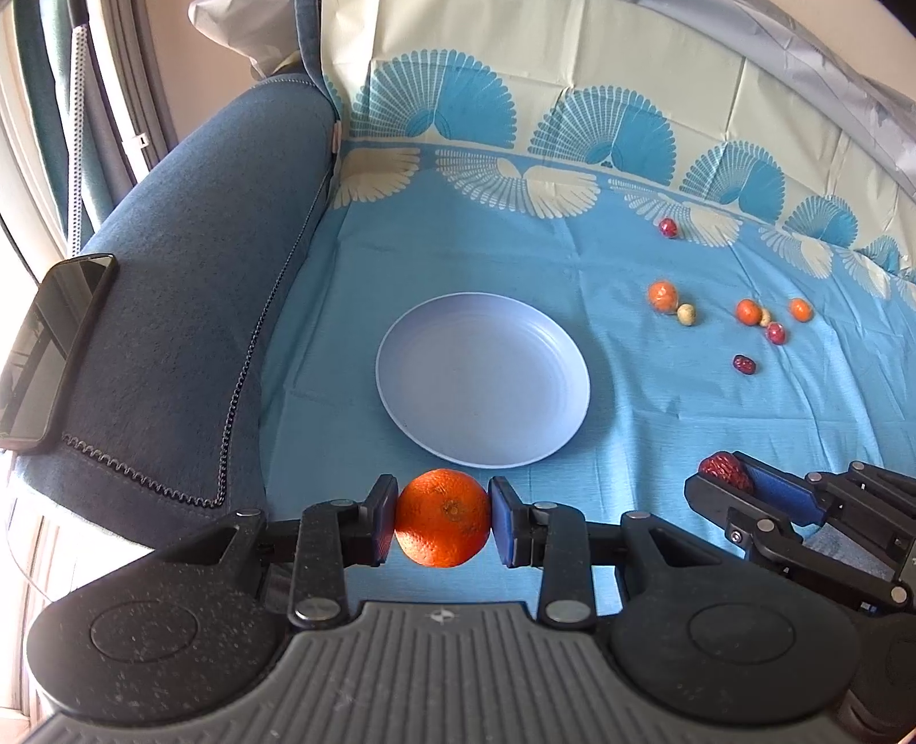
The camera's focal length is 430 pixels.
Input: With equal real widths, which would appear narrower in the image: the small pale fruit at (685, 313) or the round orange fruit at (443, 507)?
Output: the small pale fruit
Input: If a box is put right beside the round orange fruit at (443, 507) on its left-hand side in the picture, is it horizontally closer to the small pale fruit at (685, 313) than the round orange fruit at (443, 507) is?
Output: no
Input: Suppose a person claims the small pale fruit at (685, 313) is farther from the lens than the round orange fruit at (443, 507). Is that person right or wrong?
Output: right
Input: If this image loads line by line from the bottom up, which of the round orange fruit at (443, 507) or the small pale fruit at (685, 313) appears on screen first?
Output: the round orange fruit
